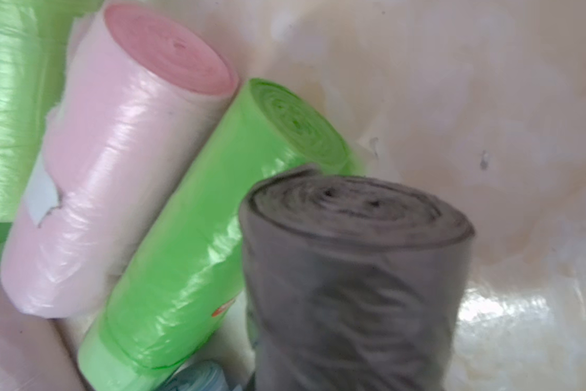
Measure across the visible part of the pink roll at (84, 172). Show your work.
Real size ≈ 13.5 cm
Opposite edges: (7, 295), (177, 24)
Size in pixels = √((177 − 7)² + (295 − 24)²) = 320 px
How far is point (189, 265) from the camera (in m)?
0.125
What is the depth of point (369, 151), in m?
0.135
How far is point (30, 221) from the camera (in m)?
0.141
